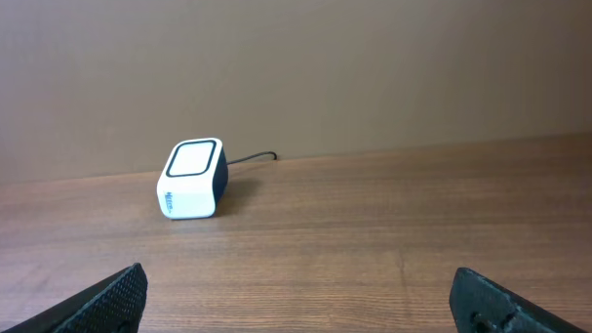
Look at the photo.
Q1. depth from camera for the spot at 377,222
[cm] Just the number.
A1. 42.2

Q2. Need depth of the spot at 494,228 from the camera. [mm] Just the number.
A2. 378

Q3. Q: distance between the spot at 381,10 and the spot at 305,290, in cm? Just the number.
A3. 45.0

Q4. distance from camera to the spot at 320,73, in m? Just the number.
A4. 0.573

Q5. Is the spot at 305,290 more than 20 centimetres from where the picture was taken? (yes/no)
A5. Yes.

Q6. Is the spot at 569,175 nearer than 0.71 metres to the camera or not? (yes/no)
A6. Yes.

